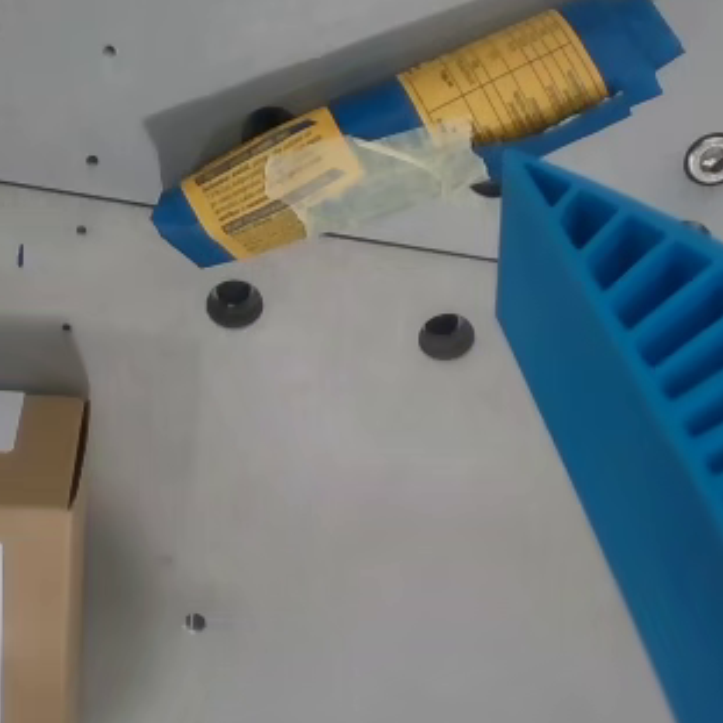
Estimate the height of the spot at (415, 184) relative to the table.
roughly 3.1 centimeters
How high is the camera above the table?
roughly 39.1 centimeters
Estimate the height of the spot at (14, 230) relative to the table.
roughly 0.0 centimeters
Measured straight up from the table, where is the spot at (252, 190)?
roughly 3.0 centimeters
